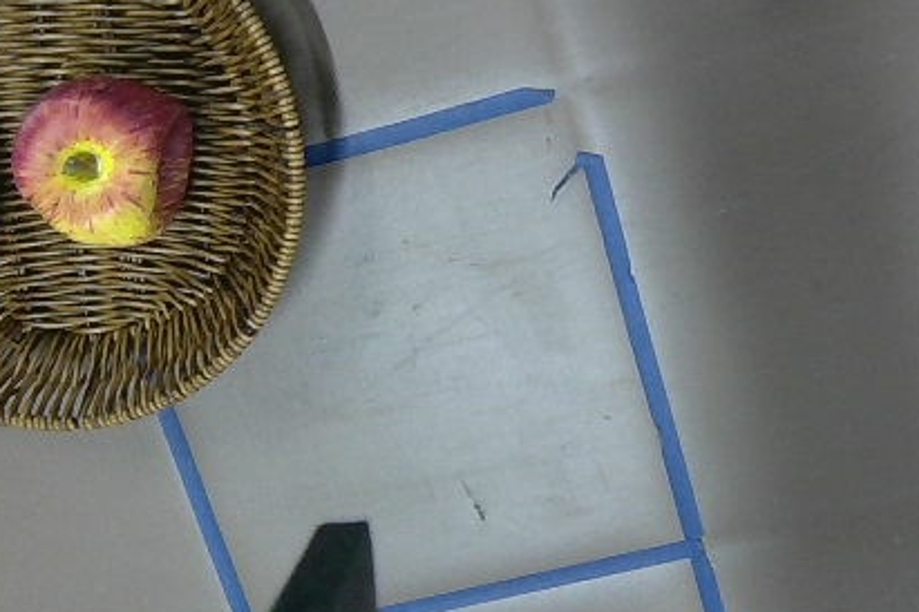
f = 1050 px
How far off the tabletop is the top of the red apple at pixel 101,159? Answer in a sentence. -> It reaches 5.7 centimetres.
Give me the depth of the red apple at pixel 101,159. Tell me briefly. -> Maybe 42.4 centimetres.
